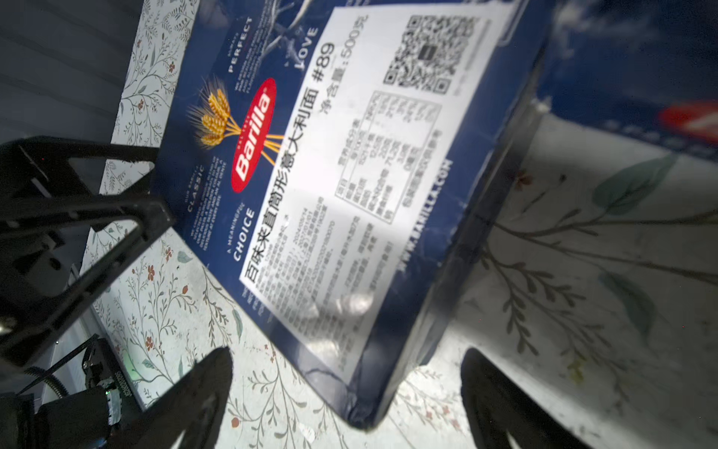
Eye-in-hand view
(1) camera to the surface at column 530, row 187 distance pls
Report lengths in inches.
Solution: The camera is 4.8 in from the surface at column 530, row 187.
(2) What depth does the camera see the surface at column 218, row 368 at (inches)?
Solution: About 3.3 in from the camera.
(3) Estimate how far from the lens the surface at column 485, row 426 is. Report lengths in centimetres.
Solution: Maybe 8.3 cm.
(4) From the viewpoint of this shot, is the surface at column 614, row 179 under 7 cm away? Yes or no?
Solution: No
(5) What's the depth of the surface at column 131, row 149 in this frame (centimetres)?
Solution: 18.1 cm from the camera.
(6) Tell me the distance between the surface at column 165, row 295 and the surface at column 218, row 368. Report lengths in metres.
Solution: ~0.269 m
